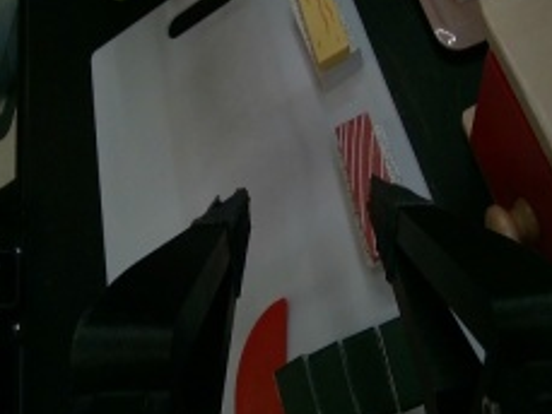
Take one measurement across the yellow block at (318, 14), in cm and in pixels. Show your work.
Real span ≈ 2.5 cm
Edges: (305, 19), (337, 9)
Span in the image = √((337 - 305)² + (19 - 9)²) = 34 px
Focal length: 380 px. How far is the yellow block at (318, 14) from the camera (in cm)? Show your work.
Depth = focal length · real span / span in the image = 380 · 2.5 / 34 = 27.9 cm
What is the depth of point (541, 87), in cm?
16.0
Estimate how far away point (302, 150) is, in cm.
30.3
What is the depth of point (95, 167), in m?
0.373
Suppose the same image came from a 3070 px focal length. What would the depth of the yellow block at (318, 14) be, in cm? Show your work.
Depth = focal length · real span / span in the image = 3070 · 2.5 / 34 = 225.7 cm
